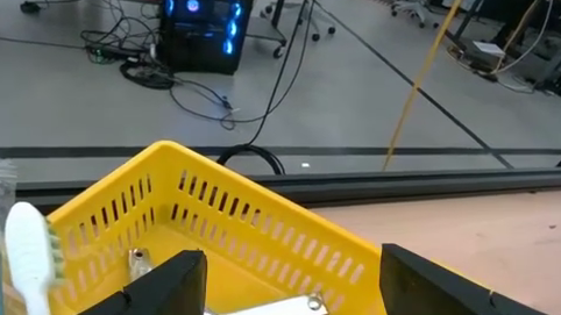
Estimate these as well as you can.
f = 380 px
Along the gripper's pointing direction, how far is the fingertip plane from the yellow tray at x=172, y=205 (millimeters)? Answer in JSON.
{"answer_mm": 119}
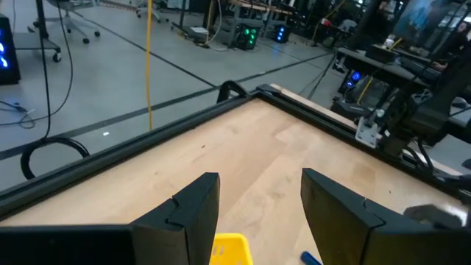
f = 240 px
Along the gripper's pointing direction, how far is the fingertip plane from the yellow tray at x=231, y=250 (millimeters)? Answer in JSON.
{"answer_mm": 73}
